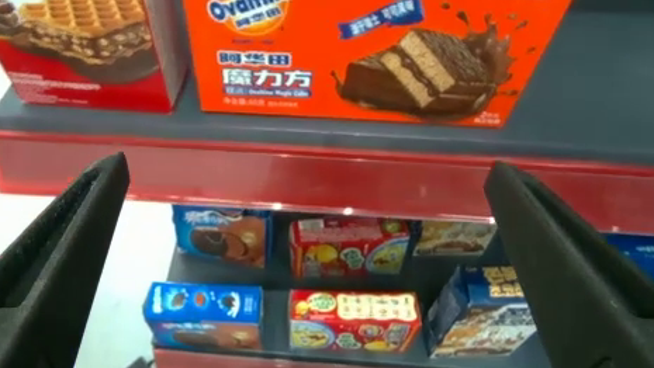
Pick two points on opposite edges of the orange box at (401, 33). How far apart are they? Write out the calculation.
Actual size ~ 16.5 cm
Endpoints: (190, 33), (552, 33)
Apparent size = 552 - 190 = 362 px
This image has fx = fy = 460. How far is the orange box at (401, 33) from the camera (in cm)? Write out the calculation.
Distance from the camera = focal length * actual size / apparent size = 460 * 16.5 / 362 = 21.0 cm
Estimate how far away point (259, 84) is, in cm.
24.5
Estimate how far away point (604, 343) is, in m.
0.081
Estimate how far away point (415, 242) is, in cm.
57.8
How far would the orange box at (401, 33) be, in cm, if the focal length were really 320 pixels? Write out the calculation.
Distance from the camera = focal length * actual size / apparent size = 320 * 16.5 / 362 = 14.6 cm
